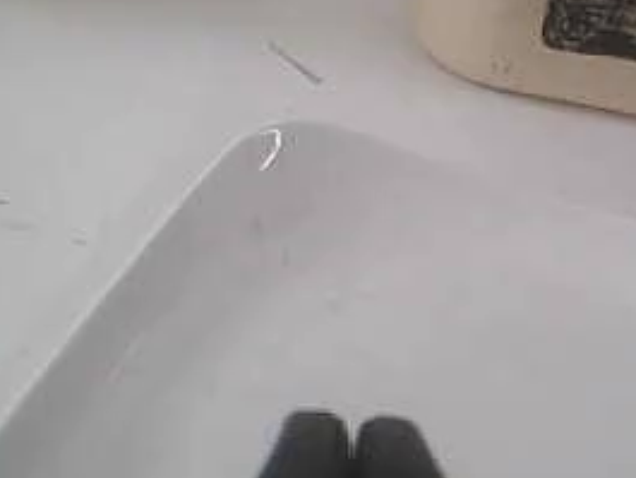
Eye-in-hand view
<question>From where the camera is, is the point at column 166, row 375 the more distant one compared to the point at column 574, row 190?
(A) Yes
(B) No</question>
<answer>B</answer>
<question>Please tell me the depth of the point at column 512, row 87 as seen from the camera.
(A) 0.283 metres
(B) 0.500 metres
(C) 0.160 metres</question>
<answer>B</answer>
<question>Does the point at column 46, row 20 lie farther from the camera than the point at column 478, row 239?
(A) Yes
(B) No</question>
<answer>A</answer>
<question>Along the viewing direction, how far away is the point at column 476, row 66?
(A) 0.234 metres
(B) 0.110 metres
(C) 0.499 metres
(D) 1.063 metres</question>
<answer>C</answer>
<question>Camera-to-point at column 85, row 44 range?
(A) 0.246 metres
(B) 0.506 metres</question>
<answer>B</answer>
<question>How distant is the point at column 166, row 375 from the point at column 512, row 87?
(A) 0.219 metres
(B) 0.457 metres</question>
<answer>A</answer>
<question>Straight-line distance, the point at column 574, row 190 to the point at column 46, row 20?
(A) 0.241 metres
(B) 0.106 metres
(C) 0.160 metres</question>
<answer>A</answer>
